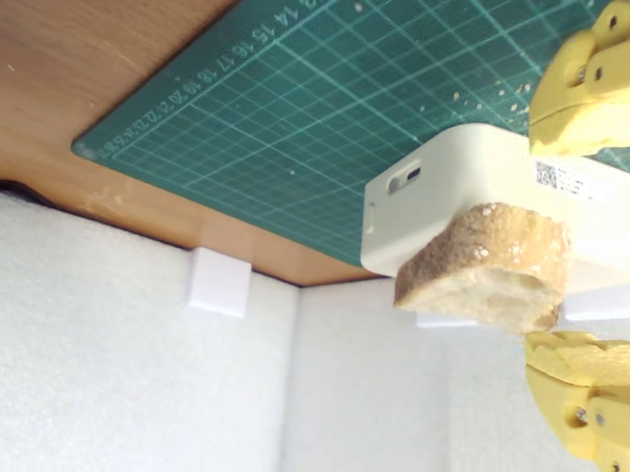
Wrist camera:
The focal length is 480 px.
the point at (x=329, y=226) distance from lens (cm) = 43.8
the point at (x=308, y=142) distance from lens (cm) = 30.7
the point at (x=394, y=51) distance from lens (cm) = 22.7
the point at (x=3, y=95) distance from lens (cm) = 28.9
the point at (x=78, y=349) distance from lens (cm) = 44.0
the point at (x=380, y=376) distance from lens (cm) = 52.7
